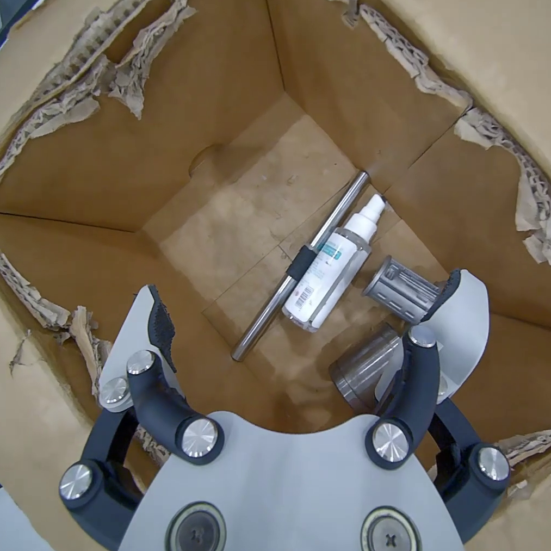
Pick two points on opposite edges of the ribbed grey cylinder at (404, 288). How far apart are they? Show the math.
Physical span ≈ 3.8 cm
Edge pixels: (391, 310), (414, 272)
Apparent span = √((414 − 391)² + (310 − 272)²) = 44 px
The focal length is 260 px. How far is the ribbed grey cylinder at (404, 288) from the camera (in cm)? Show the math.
Depth = focal length × physical span / apparent span = 260 × 3.8 / 44 = 22.5 cm
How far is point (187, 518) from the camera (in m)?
0.05
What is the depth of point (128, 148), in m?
0.19
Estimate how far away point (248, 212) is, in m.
0.27
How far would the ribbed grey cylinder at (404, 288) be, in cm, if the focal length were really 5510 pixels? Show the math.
Depth = focal length × physical span / apparent span = 5510 × 3.8 / 44 = 475.9 cm
